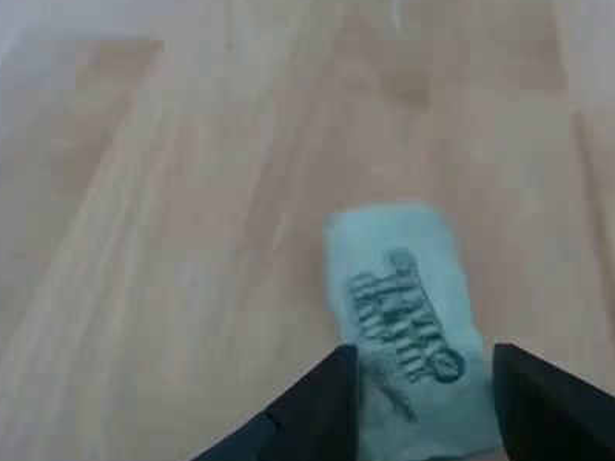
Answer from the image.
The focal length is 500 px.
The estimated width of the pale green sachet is 3.0 cm.
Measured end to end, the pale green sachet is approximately 6.5 cm.
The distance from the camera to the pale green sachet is 11.7 cm.
